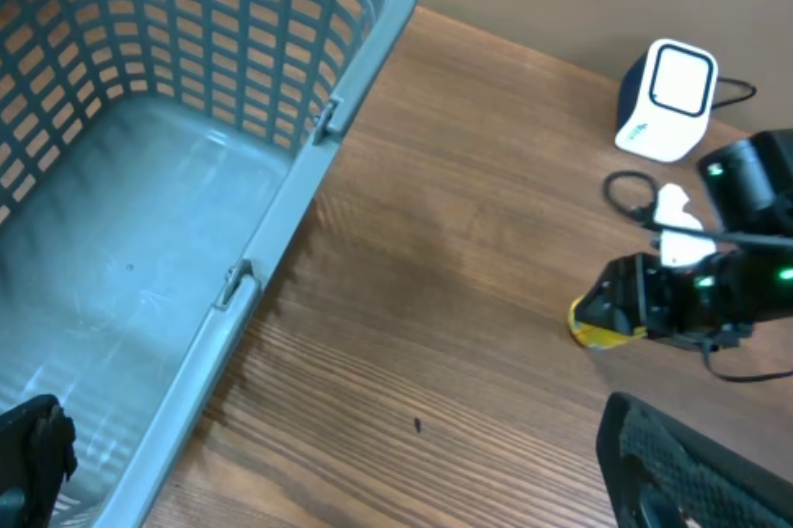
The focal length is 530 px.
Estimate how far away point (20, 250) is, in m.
0.471
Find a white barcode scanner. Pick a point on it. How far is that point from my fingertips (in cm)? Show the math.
Where the fingertips would meet: pixel (330, 422), depth ≈ 9.5 cm
White barcode scanner: pixel (666, 95), depth ≈ 63.0 cm
Ahead = object depth - fingertip depth = 63.0 - 9.5 = 53.5 cm
Right of the fingertips ≈ 39.9 cm
Down from the fingertips ≈ -20.3 cm
Straight-line distance = √(ahead² + right² + down²) = √(53.5² + 39.9² + (-20.3)²) = 69.8 cm
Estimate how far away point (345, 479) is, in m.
0.459
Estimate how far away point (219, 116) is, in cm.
54.6
